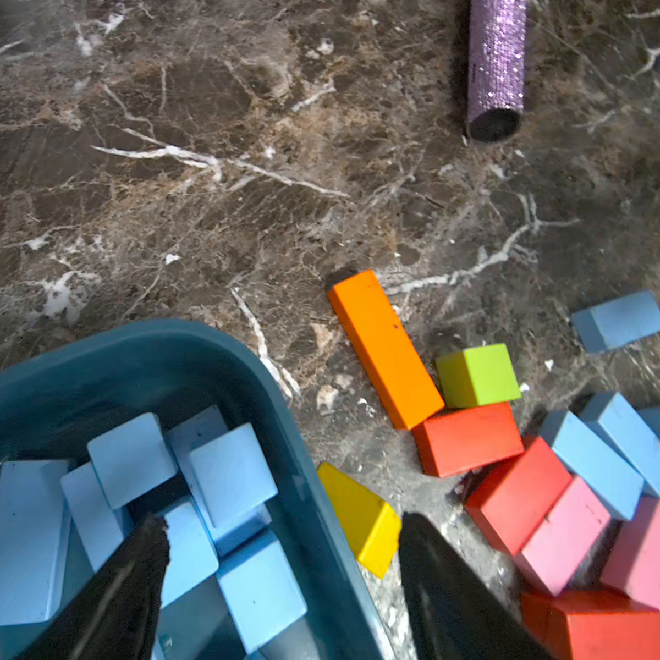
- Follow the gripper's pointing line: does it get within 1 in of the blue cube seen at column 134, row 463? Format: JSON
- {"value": false}
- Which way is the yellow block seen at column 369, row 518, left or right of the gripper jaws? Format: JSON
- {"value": "right"}
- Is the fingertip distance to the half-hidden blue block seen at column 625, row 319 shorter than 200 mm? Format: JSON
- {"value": false}
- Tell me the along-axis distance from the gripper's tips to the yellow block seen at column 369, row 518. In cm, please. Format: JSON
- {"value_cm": 5.8}
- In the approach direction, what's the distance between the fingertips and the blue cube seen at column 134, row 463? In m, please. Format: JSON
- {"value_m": 0.056}
